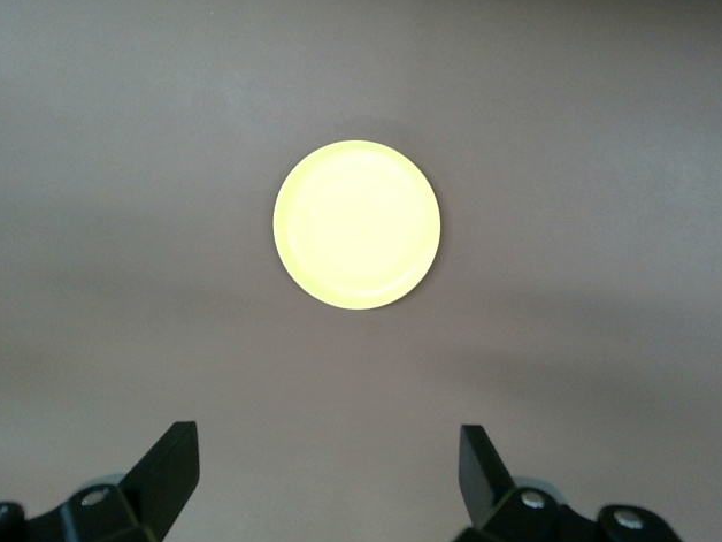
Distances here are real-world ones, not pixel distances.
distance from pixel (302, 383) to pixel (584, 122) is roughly 43.1 centimetres
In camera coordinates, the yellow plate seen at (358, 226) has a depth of 50.3 centimetres.
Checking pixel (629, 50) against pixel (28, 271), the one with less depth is pixel (629, 50).
